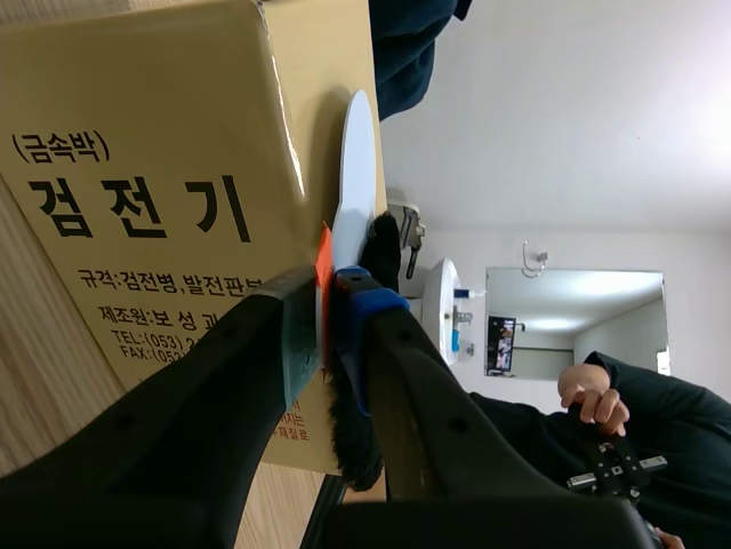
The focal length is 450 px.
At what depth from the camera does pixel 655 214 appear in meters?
2.104

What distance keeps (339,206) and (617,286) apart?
2.634m

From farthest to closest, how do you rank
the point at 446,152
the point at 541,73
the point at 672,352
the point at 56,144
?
the point at 672,352 → the point at 446,152 → the point at 541,73 → the point at 56,144

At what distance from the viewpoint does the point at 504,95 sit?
1.435 meters

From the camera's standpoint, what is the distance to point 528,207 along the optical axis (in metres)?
2.206

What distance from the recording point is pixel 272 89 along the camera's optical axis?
105 millimetres

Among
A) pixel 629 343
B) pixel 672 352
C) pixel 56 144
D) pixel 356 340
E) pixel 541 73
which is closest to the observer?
pixel 356 340

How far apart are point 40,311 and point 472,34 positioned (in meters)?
1.302

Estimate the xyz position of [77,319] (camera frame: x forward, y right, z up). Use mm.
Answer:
(171, -114, -18)

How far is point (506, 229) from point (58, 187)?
252.1 centimetres

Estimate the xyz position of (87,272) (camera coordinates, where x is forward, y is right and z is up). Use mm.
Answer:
(153, -99, 0)

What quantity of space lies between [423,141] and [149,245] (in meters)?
1.710

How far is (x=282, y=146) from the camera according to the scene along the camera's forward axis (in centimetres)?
11.2

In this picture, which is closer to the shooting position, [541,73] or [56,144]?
[56,144]

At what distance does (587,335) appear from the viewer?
2.536 metres

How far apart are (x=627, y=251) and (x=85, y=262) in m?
2.613

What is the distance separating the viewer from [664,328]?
2249 millimetres

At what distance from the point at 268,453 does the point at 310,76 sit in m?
0.149

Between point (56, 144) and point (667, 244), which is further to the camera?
point (667, 244)

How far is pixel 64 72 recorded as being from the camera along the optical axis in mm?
113

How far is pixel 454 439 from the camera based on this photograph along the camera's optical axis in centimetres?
6.3

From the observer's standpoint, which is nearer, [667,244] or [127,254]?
[127,254]

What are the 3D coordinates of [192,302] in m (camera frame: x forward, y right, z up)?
(0.149, -0.060, -0.010)
